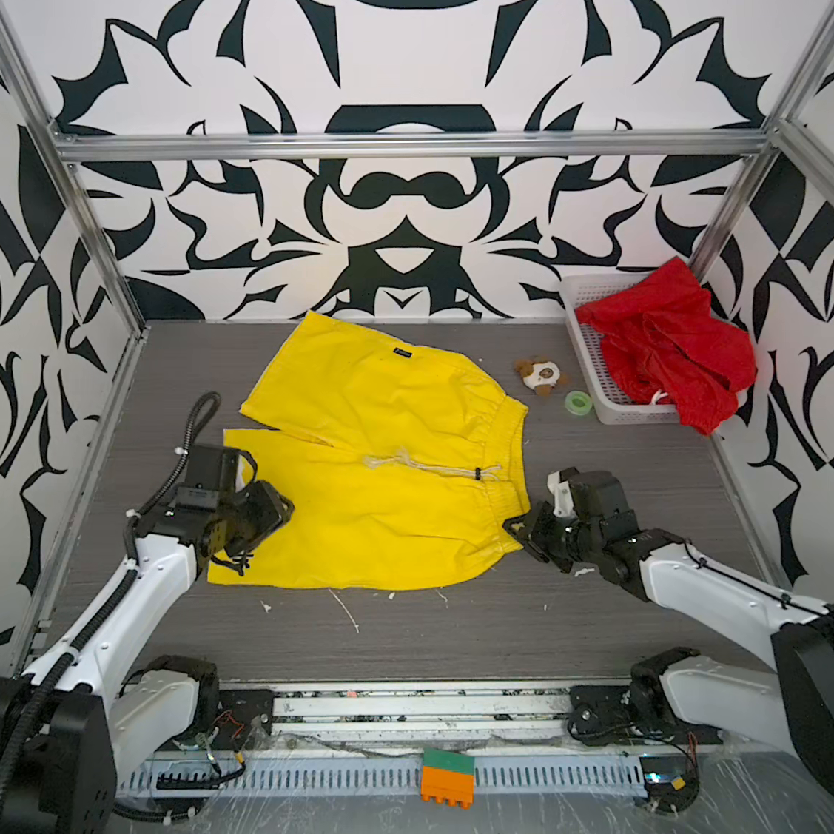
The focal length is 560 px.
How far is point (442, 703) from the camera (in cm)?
77.1
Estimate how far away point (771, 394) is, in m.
0.968
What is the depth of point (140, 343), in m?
1.253
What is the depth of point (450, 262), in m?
1.173
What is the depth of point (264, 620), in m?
0.845
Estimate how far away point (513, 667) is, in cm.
80.6
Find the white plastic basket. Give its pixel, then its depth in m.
(582, 289), 1.199 m
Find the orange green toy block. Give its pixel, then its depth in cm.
(446, 777), 71.3 cm
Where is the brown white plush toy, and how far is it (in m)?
(541, 377), 1.109 m
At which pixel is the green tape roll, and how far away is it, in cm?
(579, 402), 109.8 cm
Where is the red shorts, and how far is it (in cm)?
(661, 334), 106.8 cm
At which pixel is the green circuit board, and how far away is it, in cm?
(670, 779), 72.1 cm
